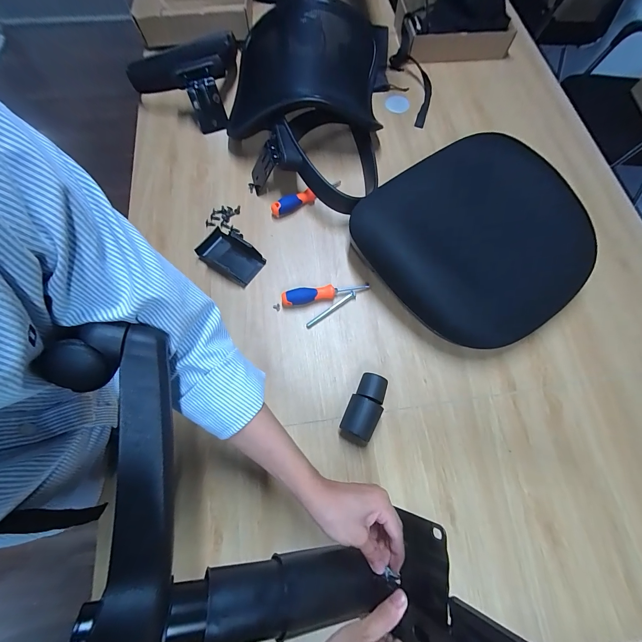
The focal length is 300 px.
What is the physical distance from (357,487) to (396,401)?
0.231 m

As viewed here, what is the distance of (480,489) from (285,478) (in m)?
0.374

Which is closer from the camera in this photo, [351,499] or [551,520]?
[351,499]

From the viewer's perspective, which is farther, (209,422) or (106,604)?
(209,422)

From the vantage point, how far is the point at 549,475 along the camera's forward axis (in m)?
0.524

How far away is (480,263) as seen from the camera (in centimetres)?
55.7

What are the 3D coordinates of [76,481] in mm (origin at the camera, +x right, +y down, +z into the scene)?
(-352, 231, 431)

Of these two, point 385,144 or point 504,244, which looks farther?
point 385,144

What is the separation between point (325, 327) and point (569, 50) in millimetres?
2314

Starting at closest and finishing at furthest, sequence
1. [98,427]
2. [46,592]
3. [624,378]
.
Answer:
[98,427]
[624,378]
[46,592]

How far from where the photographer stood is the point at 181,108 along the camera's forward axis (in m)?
0.809

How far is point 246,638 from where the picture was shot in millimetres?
300

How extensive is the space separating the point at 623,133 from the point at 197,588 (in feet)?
6.193

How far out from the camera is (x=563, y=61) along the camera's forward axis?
173.0cm

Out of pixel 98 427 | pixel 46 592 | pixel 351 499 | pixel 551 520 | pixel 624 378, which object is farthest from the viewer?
pixel 46 592

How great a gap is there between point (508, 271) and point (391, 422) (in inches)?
14.07

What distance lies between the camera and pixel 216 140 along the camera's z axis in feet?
2.601

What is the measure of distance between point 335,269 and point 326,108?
14.65 inches

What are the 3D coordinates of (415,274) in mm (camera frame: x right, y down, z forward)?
(187, -92, 594)

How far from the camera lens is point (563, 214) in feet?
1.998

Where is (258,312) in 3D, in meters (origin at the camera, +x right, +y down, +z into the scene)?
(-0.130, -0.018, 0.624)

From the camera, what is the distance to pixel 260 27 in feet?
2.961

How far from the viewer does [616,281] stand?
25.59 inches
